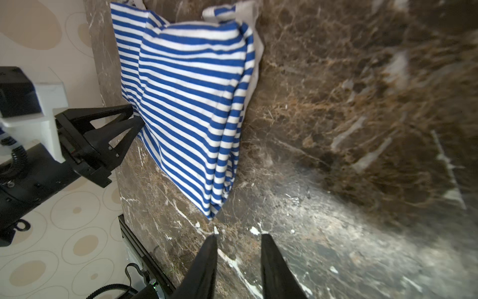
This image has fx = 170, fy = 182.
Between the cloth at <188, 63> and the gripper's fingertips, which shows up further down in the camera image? the gripper's fingertips
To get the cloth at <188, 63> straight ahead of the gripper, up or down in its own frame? up
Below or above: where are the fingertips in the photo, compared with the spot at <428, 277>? above
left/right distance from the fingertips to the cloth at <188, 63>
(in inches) left: 1.9
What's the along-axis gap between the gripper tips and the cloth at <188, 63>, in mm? 105
